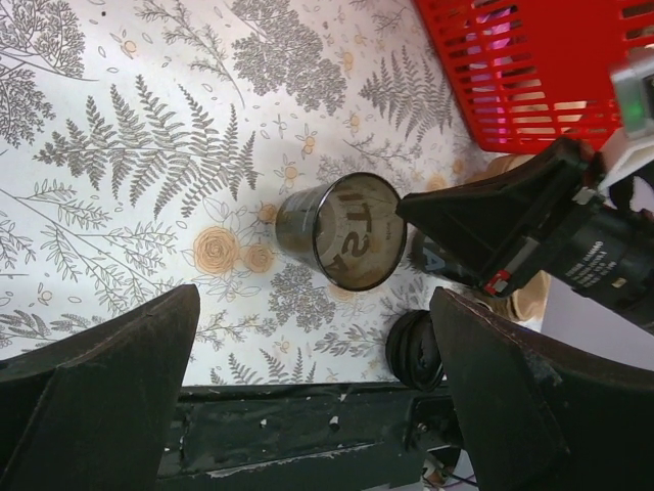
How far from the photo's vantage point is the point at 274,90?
1.139ft

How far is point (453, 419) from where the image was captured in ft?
1.817

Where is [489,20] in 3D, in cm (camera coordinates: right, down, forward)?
(16.9, -22.6, 39.2)

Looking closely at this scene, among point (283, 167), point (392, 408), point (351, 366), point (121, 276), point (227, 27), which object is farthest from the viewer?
point (392, 408)

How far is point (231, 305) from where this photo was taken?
1.129ft

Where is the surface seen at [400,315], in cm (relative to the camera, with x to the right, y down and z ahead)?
(9.6, 7.9, 47.7)

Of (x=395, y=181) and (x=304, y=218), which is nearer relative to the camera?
(x=304, y=218)

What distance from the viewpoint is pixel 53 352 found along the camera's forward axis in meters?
0.084

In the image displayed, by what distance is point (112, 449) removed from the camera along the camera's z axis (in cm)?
8.9

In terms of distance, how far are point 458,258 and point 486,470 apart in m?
0.208

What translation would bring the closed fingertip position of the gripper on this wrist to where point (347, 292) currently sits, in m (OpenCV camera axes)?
(0.032, 0.027, 0.274)

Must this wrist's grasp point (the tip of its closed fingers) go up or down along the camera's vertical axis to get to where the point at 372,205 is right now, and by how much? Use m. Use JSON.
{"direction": "up", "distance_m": 0.054}

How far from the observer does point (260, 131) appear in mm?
344

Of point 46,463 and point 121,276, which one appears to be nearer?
point 46,463

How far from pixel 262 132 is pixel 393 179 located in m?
0.170

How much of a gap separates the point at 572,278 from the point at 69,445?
278mm

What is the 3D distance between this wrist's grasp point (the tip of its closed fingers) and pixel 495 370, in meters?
0.069

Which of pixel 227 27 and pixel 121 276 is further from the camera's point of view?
pixel 227 27

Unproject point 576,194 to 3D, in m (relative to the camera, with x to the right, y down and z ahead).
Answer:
(0.143, -0.030, 0.221)

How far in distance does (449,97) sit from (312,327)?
0.326 m

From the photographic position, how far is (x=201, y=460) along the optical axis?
1.130 ft

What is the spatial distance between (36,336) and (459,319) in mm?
271

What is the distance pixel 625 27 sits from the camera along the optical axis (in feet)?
1.043

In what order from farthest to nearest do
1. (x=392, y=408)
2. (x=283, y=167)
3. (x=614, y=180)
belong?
(x=392, y=408), (x=283, y=167), (x=614, y=180)

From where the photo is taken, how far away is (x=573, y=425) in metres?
0.067

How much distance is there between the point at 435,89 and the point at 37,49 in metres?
0.395

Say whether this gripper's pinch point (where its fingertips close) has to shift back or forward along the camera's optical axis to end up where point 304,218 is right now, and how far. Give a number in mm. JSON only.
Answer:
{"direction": "forward", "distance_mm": 155}
